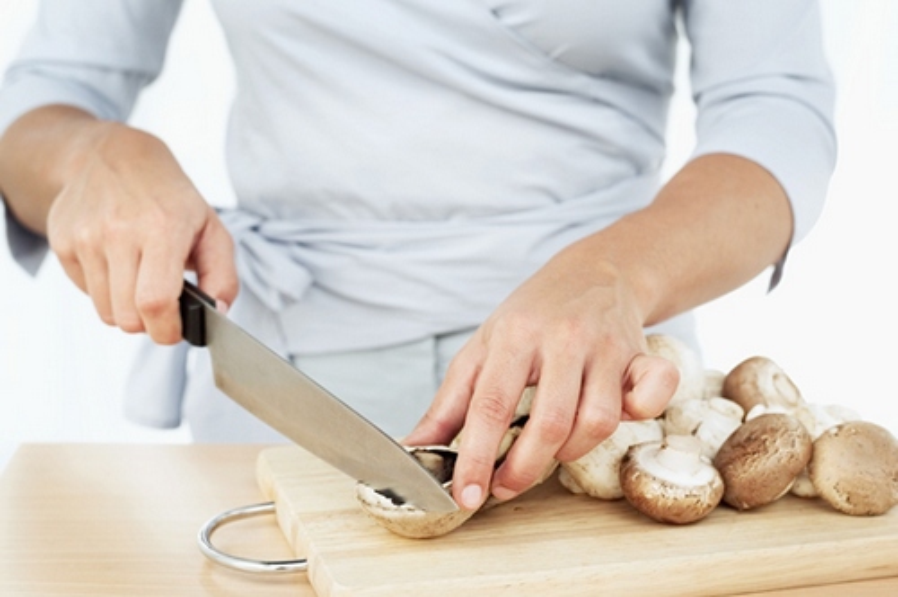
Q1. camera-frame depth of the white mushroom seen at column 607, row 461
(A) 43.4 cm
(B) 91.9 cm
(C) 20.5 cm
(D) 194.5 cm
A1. B

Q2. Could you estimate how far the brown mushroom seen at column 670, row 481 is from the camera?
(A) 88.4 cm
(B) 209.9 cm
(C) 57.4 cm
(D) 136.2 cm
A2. A

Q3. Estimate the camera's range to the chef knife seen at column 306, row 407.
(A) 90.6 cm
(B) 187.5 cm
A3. A

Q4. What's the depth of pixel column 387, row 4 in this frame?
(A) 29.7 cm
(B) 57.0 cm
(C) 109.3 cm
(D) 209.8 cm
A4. C

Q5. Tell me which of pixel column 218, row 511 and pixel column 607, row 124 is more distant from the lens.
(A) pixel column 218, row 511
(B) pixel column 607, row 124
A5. B

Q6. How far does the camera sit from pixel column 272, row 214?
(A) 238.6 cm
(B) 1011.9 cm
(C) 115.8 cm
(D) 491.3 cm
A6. C

